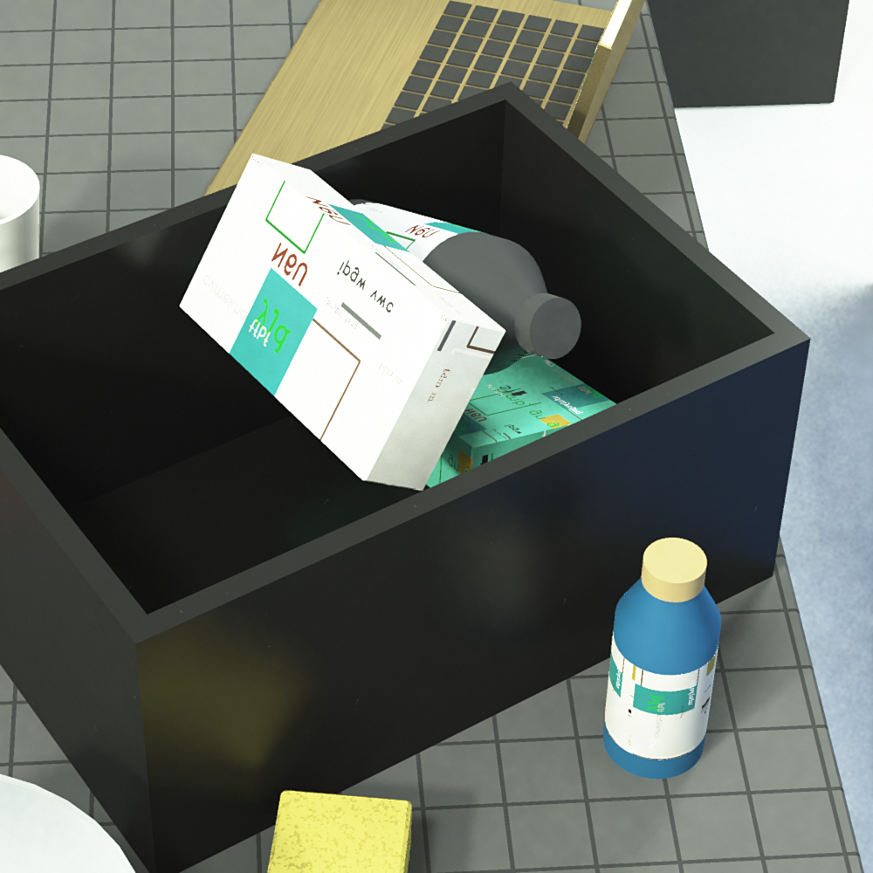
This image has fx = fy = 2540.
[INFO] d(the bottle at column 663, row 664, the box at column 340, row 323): 23 centimetres
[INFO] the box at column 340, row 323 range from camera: 123 centimetres
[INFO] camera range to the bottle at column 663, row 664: 121 centimetres
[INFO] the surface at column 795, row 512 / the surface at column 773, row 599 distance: 93 centimetres
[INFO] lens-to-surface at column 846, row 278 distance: 252 centimetres
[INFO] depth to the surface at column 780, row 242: 256 centimetres
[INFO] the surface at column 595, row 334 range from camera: 141 centimetres
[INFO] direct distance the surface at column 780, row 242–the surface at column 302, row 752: 145 centimetres
